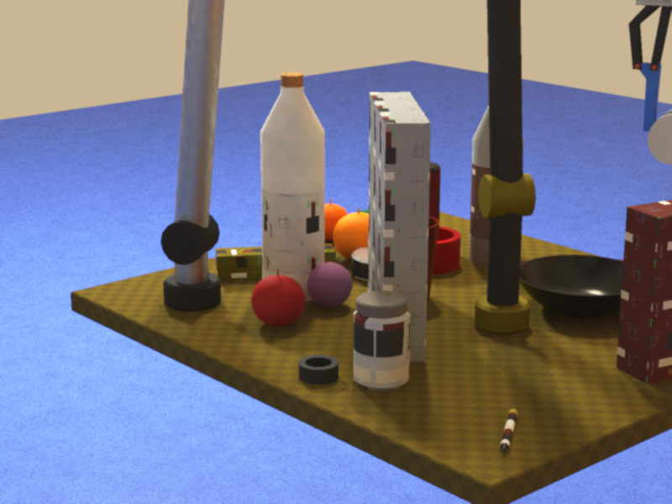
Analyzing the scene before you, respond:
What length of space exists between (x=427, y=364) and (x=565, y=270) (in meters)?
0.36

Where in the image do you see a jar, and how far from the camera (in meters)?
(381, 340), 1.556 meters

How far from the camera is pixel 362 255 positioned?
1.97 m

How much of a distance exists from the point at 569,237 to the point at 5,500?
2.37m

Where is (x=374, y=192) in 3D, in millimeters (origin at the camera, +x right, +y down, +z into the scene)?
(49, -76, 1734)

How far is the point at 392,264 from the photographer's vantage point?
5.341 feet

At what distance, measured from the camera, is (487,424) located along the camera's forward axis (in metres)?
1.49

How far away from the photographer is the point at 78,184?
204.80 inches

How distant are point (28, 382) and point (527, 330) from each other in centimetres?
184.3

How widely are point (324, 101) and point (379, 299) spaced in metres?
5.35

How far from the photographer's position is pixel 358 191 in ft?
16.72

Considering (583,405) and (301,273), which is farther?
(301,273)

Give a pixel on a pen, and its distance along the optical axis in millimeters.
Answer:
[508, 430], 1452 millimeters

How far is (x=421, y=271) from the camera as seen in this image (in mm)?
1633

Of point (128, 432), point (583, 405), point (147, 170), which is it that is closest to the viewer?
point (583, 405)

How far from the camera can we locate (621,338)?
163.3cm

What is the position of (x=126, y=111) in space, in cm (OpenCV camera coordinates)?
(-102.0, -68.5, 659.6)

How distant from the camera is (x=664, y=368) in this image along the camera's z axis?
5.273 ft
